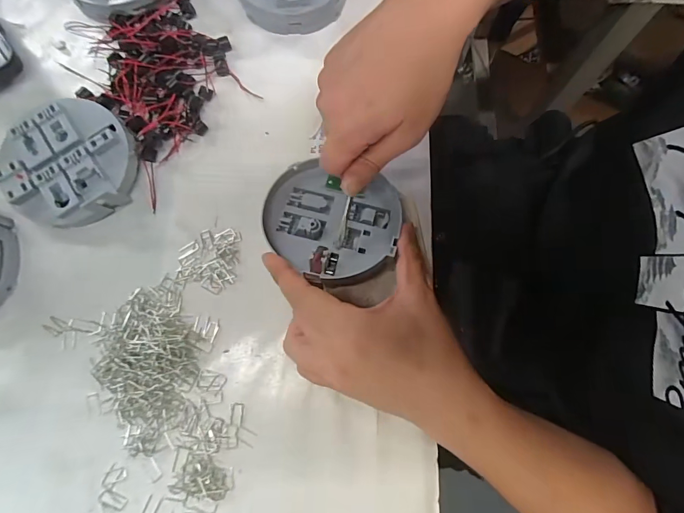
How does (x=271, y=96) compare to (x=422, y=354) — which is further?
(x=271, y=96)

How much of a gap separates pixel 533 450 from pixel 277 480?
176mm

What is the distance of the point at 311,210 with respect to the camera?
0.311 m

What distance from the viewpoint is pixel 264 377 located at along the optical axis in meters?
0.305

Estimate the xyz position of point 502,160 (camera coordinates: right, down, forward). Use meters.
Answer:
(0.182, -0.109, 0.432)

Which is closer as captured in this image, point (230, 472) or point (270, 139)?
point (230, 472)

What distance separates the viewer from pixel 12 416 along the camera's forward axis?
0.308 metres

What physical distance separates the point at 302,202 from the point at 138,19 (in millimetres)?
229

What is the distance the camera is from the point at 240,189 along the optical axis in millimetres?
338

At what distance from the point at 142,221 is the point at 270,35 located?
20.7 cm

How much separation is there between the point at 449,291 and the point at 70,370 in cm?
32.9

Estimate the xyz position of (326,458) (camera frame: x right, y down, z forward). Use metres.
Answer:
(-0.011, 0.143, 0.290)

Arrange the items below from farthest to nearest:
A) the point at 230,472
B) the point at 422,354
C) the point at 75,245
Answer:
the point at 75,245 → the point at 230,472 → the point at 422,354

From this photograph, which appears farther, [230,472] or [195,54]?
[195,54]

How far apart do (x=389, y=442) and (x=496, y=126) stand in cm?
96.0

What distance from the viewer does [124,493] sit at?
292 mm

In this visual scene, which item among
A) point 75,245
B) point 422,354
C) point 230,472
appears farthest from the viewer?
point 75,245

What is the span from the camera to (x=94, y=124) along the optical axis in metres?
0.323

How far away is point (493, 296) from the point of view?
0.389m

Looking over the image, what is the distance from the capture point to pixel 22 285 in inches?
12.81

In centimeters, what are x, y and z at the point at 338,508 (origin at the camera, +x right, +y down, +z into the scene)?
(-0.2, 17.4, 28.3)

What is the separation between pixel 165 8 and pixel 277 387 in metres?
0.347

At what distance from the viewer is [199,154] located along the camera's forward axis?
343 mm
